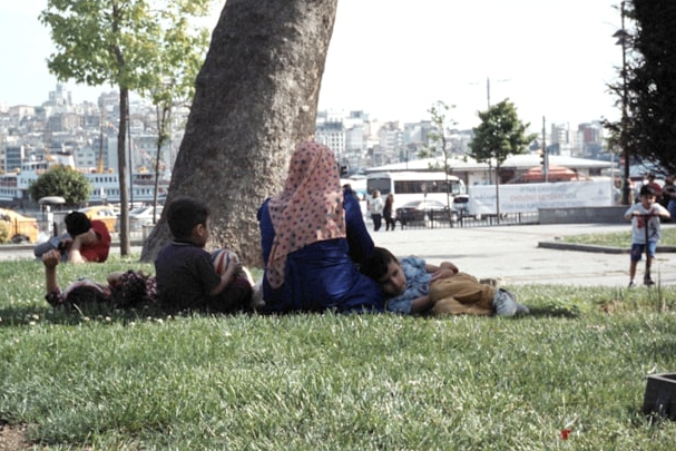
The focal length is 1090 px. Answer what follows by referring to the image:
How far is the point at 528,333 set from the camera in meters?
6.53

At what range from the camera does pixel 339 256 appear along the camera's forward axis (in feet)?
25.2

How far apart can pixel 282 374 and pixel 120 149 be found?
20.6m

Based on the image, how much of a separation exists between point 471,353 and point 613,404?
4.34 ft

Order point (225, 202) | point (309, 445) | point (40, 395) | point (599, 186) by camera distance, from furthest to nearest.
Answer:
point (599, 186) > point (225, 202) > point (40, 395) > point (309, 445)

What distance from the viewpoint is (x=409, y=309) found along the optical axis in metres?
7.81

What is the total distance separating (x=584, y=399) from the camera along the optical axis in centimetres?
459

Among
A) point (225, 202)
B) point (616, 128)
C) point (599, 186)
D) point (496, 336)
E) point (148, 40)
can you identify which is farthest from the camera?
point (599, 186)

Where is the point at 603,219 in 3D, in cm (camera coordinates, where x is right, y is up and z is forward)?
(937, 19, 3944)

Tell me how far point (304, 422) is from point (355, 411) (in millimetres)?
225

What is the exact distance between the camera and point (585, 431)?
4.01 metres

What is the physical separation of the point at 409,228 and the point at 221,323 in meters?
37.2

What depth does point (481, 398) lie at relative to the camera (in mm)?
4577

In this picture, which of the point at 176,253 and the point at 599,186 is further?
the point at 599,186

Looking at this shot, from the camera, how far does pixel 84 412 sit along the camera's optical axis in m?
4.26

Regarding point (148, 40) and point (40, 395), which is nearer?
point (40, 395)

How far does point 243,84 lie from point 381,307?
4689mm

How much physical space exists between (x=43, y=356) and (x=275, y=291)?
8.22 feet

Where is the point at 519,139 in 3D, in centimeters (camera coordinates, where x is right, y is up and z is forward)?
(1006, 476, 6172)

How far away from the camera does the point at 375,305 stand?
7767 millimetres

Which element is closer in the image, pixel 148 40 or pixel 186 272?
pixel 186 272

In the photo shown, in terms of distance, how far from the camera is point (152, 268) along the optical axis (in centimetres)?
1117

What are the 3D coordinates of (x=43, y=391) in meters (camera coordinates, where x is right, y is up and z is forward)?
(-1.30, -0.73, 4.74)
